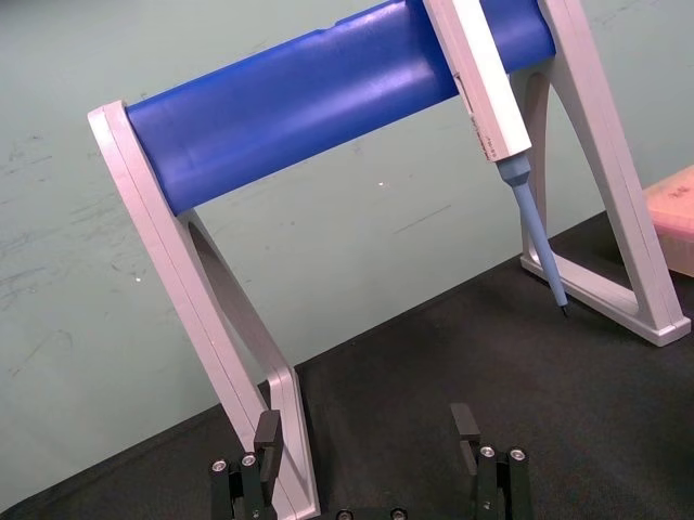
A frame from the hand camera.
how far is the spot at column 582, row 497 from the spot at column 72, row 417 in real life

Around 76.9 centimetres.

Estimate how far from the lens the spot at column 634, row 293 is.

29.4 centimetres.

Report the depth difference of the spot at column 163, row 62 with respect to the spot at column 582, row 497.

I'd say 36.3 centimetres.

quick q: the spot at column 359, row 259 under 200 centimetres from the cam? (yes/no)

yes

